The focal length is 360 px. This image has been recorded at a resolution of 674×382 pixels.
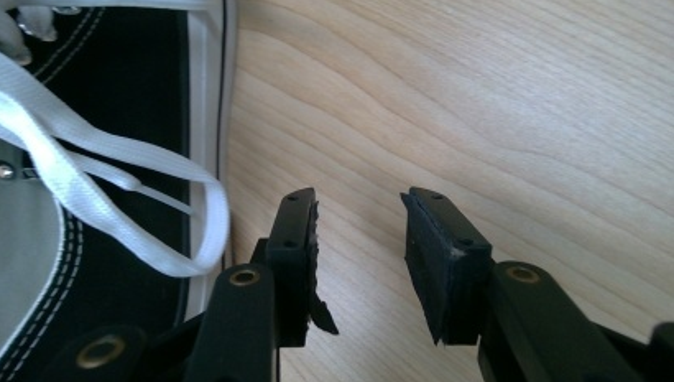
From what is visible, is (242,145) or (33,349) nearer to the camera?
(33,349)

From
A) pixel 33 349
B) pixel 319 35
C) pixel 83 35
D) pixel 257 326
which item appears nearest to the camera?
pixel 257 326

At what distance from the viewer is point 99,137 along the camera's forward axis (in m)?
0.098

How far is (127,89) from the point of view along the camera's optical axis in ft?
0.386

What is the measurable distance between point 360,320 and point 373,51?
106 mm

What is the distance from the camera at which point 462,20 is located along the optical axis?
0.445 ft

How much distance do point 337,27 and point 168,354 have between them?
134 mm

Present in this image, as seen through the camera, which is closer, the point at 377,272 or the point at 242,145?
the point at 377,272

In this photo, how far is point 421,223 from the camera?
8.4 centimetres

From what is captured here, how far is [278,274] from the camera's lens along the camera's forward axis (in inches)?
2.80

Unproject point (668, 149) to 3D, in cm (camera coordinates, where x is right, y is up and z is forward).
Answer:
(10.6, 1.3, 11.5)

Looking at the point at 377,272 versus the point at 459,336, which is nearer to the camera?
the point at 459,336

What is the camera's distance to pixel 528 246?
0.124 metres

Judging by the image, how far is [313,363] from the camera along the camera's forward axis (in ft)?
0.460

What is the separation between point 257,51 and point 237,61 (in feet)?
0.034

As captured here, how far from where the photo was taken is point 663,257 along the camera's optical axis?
11.3 centimetres

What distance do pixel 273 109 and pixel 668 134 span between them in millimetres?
140

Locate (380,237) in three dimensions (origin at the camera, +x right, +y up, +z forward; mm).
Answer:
(17, -18, 137)

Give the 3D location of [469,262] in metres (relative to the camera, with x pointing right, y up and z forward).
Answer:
(0.025, -0.014, 0.068)

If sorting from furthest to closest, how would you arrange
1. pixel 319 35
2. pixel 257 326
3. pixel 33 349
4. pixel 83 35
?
pixel 319 35 > pixel 83 35 > pixel 33 349 > pixel 257 326

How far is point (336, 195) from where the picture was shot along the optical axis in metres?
0.143

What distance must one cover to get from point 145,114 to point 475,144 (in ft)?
0.381

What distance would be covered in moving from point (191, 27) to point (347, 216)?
9.4 cm
